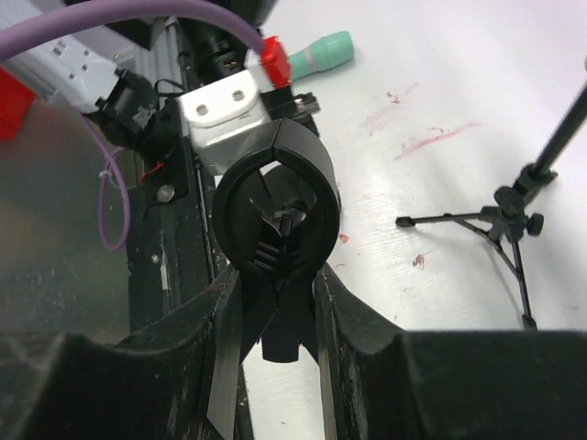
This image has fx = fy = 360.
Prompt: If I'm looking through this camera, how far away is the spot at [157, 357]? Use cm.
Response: Around 4.6 cm.

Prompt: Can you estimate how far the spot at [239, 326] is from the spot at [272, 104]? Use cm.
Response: Around 11.9 cm.

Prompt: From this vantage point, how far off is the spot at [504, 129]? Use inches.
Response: Around 17.4 in.

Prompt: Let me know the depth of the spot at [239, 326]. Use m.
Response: Around 0.107 m.

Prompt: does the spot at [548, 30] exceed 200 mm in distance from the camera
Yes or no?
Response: Yes.

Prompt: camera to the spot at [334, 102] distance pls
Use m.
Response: Around 0.529 m.

